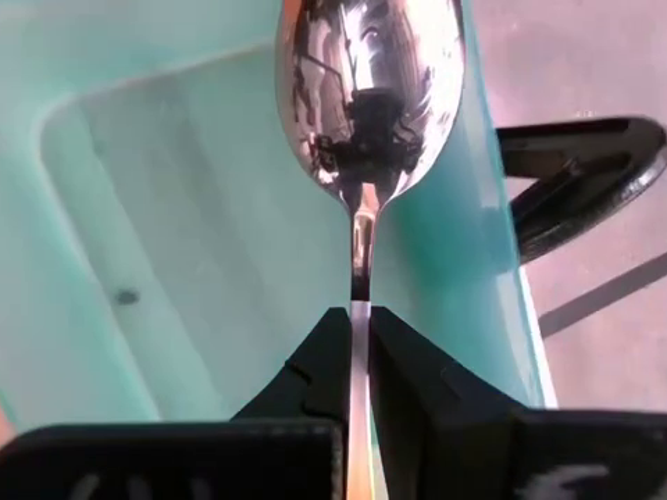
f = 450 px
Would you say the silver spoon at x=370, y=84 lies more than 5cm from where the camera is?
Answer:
Yes.
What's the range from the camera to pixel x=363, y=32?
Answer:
Pixel x=363, y=32 lies at roughly 8.2cm from the camera.
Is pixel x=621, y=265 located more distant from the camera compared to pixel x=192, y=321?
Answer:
Yes.
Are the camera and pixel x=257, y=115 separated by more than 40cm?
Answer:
No.
